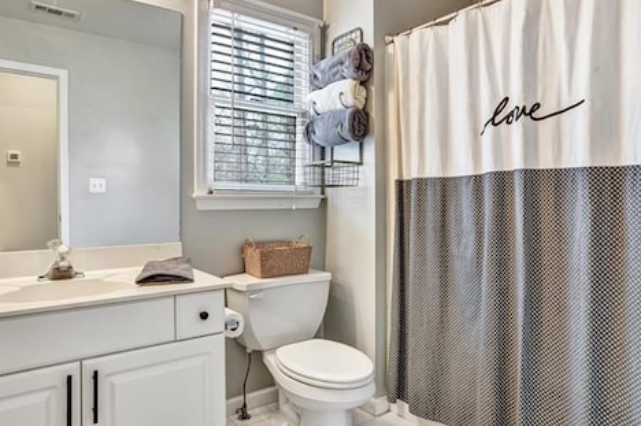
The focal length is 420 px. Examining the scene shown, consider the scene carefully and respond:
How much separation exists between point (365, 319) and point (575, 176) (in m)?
1.20

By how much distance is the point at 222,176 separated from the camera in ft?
6.93

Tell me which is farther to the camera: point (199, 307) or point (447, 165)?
point (447, 165)

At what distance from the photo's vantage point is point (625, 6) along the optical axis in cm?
134

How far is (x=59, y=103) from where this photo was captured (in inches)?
66.5

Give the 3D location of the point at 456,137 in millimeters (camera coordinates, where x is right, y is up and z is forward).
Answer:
(599, 333, 1845)

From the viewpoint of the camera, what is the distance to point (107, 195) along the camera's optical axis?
1795 millimetres

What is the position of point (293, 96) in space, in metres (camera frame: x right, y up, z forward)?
(-0.15, 0.65, 2.34)

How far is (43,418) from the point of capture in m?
1.26

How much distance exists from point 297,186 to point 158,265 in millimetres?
920

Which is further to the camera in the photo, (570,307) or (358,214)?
(358,214)

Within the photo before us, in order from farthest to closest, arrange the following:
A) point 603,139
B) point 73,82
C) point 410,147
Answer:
point 410,147
point 73,82
point 603,139

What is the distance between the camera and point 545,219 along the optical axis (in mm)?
1575

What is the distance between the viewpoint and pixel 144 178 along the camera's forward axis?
6.15 ft

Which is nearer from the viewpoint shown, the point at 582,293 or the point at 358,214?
the point at 582,293

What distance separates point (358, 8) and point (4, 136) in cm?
172

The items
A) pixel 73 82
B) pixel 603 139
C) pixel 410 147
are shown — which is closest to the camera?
pixel 603 139

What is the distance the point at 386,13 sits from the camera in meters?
2.16

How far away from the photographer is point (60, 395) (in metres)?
1.29

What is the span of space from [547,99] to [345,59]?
0.94 m

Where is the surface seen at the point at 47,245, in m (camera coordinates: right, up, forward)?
(-1.08, -0.13, 1.65)

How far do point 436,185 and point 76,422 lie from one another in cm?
164

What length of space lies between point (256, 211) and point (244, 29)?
37.2 inches
